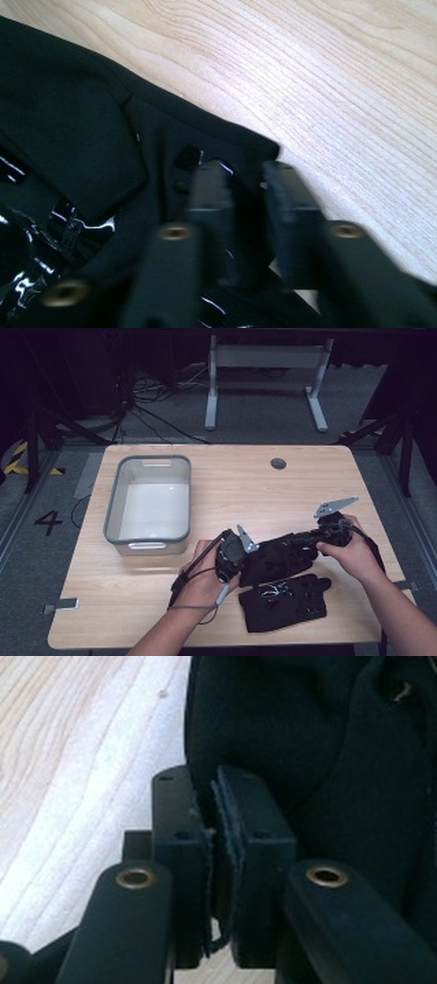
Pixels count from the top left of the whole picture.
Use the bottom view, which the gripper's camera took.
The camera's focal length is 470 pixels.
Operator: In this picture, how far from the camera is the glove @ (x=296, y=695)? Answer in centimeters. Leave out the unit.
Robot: 13.6
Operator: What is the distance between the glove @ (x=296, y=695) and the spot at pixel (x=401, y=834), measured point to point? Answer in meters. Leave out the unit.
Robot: 0.058
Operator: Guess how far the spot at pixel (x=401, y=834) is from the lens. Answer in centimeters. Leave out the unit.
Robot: 15.7
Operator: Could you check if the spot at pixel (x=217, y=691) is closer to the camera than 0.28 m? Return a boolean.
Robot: true
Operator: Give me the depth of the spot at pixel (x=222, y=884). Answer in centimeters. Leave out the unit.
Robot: 9.7
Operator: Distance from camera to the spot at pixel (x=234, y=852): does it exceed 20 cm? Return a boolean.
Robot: false
